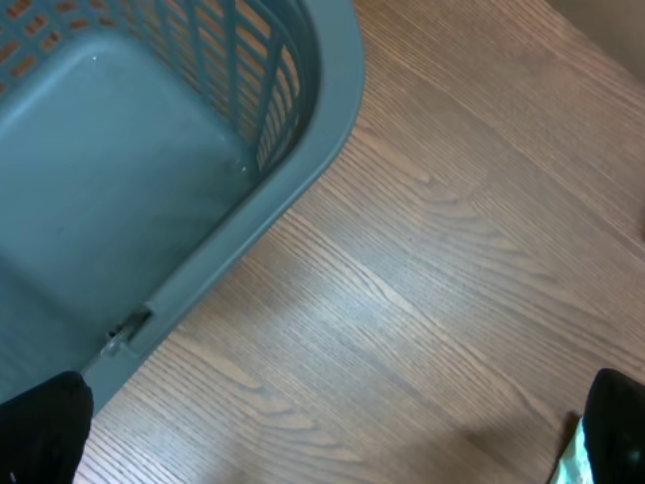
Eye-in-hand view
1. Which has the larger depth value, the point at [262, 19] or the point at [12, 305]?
The point at [12, 305]
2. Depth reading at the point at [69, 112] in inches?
17.1 inches
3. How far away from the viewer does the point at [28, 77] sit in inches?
16.5 inches
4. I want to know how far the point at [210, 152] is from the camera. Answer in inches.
17.7 inches
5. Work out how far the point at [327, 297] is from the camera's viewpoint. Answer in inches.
18.1 inches
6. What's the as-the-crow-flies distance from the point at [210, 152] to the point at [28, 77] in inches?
7.2 inches
